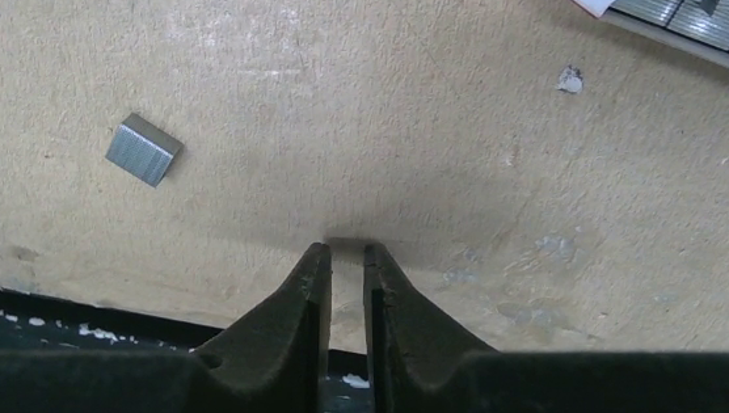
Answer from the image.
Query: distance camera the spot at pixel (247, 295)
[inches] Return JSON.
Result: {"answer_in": 6.7}
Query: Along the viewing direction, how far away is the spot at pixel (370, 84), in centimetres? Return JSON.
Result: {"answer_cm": 12.4}
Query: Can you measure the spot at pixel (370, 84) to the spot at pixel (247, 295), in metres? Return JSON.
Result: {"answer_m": 0.079}
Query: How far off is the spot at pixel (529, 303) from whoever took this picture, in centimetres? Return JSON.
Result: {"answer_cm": 15.5}
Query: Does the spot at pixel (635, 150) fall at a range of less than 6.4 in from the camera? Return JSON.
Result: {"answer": true}
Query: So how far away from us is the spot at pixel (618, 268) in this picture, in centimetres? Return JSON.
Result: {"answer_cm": 14.3}
